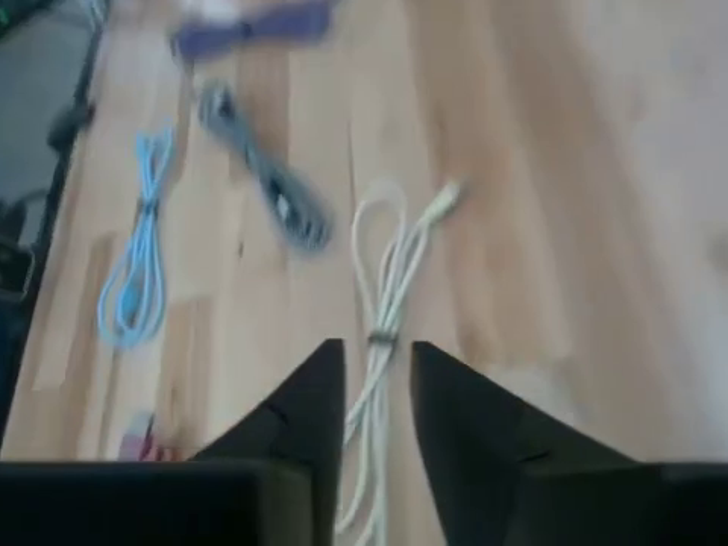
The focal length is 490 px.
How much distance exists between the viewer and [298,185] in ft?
0.933

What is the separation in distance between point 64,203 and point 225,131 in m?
0.189

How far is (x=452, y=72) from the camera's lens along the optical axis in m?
0.281

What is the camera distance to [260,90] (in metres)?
0.351

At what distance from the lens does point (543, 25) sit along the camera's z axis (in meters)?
0.266

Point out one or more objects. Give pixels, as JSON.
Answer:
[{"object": "white cable", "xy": [379, 288]}]

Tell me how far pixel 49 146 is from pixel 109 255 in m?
0.194

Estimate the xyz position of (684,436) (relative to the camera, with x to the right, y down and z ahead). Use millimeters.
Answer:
(108, 55, 172)

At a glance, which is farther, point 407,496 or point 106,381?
point 106,381

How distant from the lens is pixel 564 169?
0.752ft

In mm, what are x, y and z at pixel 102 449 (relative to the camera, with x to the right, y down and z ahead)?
(-154, 104, 280)

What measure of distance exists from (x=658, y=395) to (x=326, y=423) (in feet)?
0.515

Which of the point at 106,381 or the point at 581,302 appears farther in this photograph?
the point at 106,381

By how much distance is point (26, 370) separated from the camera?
34.2cm

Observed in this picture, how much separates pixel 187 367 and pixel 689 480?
0.898ft

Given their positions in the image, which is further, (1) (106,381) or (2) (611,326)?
(1) (106,381)

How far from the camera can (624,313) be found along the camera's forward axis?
0.195m

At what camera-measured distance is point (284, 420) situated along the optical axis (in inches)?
2.69
